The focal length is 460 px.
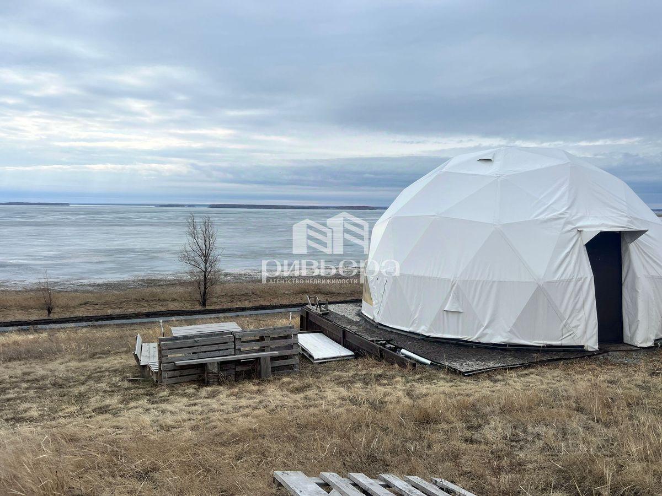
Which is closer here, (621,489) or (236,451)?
(621,489)

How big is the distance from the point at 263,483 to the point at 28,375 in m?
9.71

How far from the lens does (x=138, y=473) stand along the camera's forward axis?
511 cm

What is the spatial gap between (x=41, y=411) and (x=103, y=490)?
196 inches

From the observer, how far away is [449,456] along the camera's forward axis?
5.39 metres

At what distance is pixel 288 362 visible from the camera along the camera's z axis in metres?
11.4

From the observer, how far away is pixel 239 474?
489 centimetres

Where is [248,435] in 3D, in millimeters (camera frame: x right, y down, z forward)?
(-1123, 2550, 6289)

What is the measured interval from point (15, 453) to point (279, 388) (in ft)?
16.9

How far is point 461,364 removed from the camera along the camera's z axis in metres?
10.7

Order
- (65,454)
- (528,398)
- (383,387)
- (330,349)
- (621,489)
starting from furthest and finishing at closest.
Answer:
(330,349)
(383,387)
(528,398)
(65,454)
(621,489)

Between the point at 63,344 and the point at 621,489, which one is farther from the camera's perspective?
the point at 63,344

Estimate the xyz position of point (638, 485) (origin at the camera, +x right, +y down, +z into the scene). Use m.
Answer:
(2.90, 2.24, 4.36)

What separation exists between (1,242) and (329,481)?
283 ft

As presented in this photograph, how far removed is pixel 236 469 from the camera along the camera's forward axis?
198 inches

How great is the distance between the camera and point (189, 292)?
32.3 meters

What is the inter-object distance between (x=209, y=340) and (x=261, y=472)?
5.88 meters

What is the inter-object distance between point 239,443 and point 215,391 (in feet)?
12.7

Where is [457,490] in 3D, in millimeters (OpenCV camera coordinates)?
(1110, 2126, 4051)

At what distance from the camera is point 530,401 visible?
737 centimetres

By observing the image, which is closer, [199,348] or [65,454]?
[65,454]

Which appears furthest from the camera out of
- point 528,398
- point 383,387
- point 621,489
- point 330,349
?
point 330,349

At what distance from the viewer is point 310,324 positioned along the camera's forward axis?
16781 millimetres
